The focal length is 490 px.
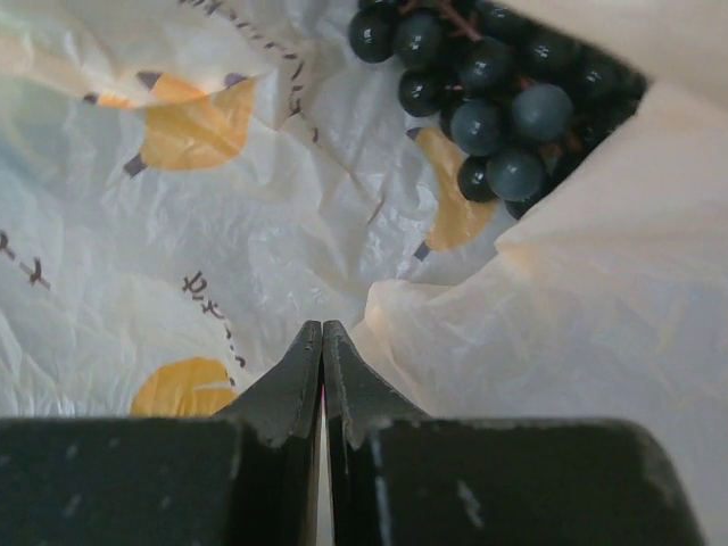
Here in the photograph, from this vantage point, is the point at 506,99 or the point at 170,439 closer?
the point at 170,439

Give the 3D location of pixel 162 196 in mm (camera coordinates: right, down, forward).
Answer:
(-83, -32, 196)

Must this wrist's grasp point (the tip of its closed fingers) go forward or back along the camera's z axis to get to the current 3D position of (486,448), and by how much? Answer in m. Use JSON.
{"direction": "back", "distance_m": 0.115}

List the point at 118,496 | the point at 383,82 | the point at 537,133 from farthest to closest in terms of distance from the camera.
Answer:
the point at 383,82, the point at 537,133, the point at 118,496

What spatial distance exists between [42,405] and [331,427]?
170 mm

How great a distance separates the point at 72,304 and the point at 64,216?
37 millimetres

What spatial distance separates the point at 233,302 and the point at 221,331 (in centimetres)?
1.3

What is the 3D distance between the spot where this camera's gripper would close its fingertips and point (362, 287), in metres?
0.046

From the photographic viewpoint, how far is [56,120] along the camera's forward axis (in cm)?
19.4

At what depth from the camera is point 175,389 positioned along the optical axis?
0.638 ft

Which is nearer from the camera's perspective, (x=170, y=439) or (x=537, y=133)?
(x=170, y=439)

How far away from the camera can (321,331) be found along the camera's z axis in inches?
5.31

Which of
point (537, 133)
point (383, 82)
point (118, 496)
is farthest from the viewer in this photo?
point (383, 82)

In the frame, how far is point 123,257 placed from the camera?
195 mm

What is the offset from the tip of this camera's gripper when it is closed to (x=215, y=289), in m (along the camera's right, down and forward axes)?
(-0.047, -0.011, 0.045)

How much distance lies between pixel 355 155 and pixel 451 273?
0.199 feet

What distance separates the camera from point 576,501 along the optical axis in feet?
0.104

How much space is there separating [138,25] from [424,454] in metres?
0.213

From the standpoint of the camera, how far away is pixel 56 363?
19.0 centimetres

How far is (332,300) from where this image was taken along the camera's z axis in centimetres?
19.0

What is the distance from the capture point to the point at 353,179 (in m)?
0.198

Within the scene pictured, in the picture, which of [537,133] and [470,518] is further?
[537,133]

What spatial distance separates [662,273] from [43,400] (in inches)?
9.33

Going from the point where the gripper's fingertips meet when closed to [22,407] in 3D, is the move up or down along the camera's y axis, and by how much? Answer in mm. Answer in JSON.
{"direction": "down", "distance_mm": 37}

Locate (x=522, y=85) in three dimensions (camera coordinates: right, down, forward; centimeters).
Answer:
(5.7, -6.8, 18.3)

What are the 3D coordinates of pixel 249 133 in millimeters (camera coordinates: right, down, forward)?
(-46, -55, 193)

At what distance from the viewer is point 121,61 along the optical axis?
0.188 meters
